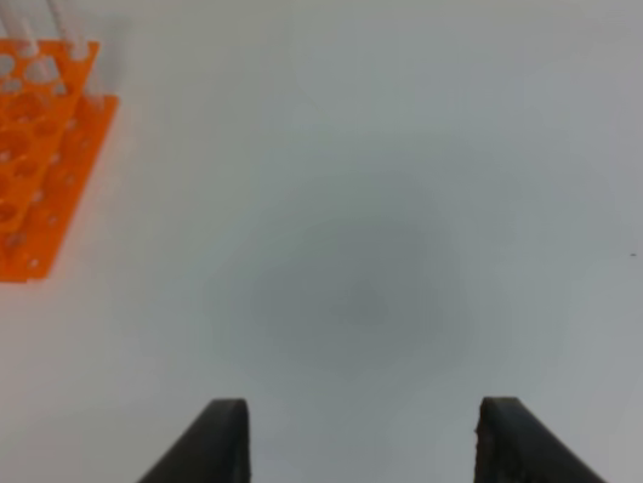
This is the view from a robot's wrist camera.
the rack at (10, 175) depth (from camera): 44 centimeters.
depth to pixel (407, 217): 47 centimeters.
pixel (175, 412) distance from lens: 39 centimeters.
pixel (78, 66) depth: 50 centimeters.
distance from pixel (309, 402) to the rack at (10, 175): 22 centimeters.
